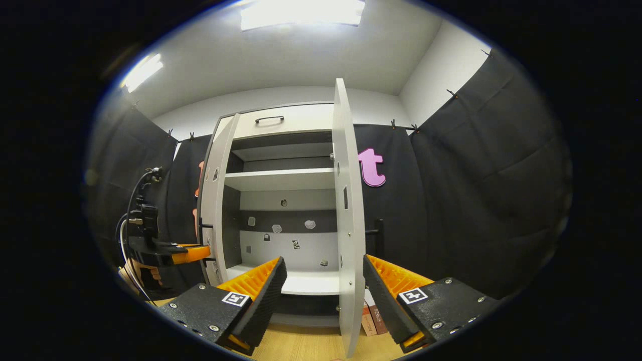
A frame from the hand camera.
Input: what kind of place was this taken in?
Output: a room hung with black curtains
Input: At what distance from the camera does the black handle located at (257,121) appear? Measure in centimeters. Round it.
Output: 45 cm
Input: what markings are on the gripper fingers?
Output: each one has a small black and white square marker on it.
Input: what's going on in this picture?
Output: a fisheye view shows a gripper with black and orange fingers in front of a pale cabinet with its doors open, with dark curtains hung around it.
